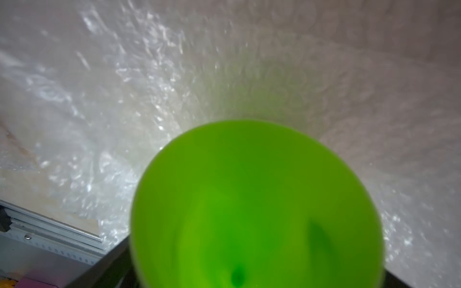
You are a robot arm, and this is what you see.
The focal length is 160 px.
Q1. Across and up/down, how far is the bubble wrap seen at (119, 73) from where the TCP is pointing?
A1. Left 0.069 metres / up 0.079 metres.

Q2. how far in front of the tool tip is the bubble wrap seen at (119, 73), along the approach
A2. 0.041 metres.

